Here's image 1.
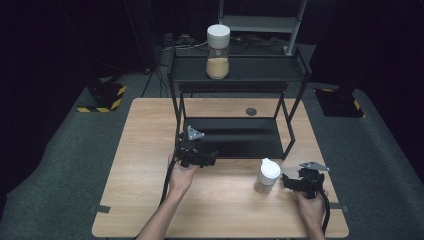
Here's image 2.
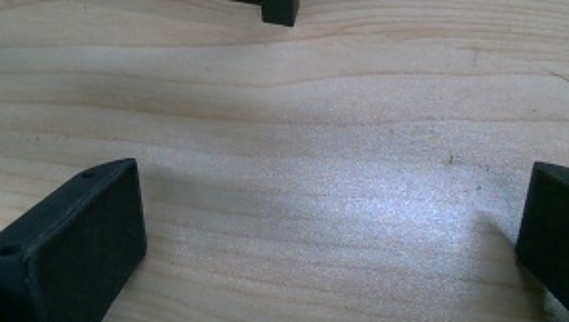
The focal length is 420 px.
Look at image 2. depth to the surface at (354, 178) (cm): 14.0
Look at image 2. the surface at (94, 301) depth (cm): 7.8
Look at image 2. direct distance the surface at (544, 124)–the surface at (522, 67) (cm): 2.6
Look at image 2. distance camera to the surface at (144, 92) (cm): 16.2
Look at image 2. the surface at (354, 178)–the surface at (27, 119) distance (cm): 12.5
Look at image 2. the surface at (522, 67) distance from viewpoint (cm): 15.7
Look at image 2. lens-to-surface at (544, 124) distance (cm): 14.5
